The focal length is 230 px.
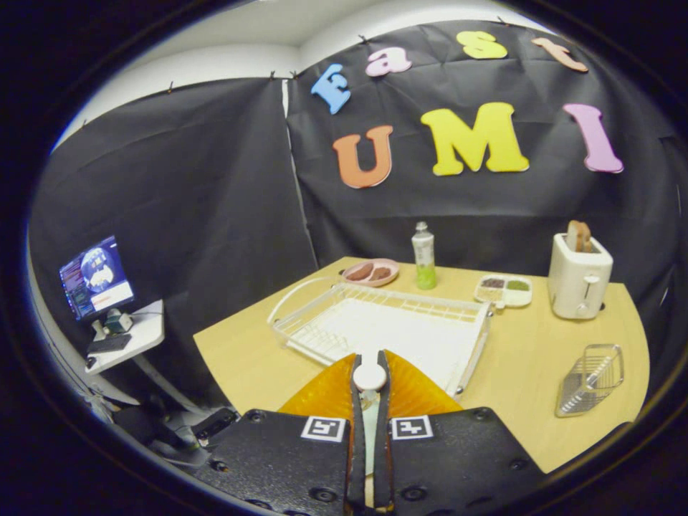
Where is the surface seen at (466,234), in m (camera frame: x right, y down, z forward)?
(0.436, -0.099, 0.739)

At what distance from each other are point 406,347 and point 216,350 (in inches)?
18.08

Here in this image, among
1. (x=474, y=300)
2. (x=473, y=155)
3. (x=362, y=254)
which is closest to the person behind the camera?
(x=474, y=300)

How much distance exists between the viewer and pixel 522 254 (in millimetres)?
614

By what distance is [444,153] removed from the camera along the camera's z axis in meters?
0.683

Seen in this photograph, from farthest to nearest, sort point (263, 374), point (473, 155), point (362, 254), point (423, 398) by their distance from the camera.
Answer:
point (362, 254) > point (473, 155) > point (263, 374) > point (423, 398)

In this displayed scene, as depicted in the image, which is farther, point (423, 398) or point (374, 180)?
point (374, 180)

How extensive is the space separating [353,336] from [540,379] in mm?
390

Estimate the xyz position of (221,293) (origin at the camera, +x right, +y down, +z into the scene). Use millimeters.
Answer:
(-542, 170, 896)

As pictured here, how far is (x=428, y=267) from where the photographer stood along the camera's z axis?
622mm

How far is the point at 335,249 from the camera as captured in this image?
3.926 ft

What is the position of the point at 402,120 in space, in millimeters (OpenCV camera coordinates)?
(206, -619, 727)

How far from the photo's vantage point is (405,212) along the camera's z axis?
2.858ft

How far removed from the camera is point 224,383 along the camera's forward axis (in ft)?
1.186

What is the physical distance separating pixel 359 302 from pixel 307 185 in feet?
2.678

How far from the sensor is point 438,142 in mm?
680

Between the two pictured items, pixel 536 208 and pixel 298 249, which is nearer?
pixel 536 208

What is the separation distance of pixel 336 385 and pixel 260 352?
0.449m

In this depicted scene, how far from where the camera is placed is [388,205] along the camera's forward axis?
0.911 m

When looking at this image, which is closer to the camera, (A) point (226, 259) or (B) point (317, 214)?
(A) point (226, 259)

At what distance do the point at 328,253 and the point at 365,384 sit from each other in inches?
44.90

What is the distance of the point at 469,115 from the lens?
1.823 ft

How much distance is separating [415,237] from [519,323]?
1.237ft
